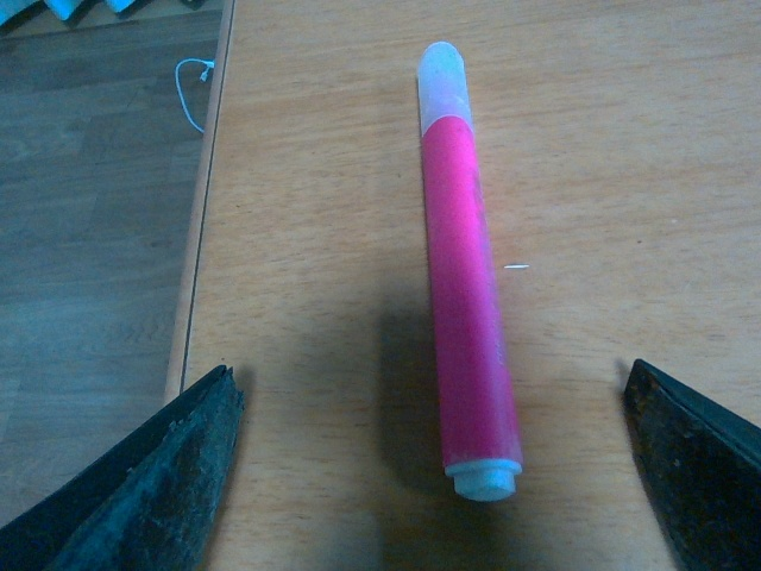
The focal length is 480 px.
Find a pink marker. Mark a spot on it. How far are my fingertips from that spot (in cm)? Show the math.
Where the fingertips would meet: at (428, 378), depth ~ 10.2 cm
Pink marker: at (479, 421), depth ~ 8.9 cm
Forward = object depth - fingertip depth = 8.9 - 10.2 = -1.3 cm
Right of the fingertips ~ 0.9 cm
Down from the fingertips ~ 0.6 cm
Total distance = sqrt(forward**2 + right**2 + down**2) = sqrt((-1.3)**2 + 0.9**2 + 0.6**2) = 1.7 cm
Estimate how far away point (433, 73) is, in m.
0.14
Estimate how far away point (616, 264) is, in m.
0.12
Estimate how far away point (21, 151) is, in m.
0.90
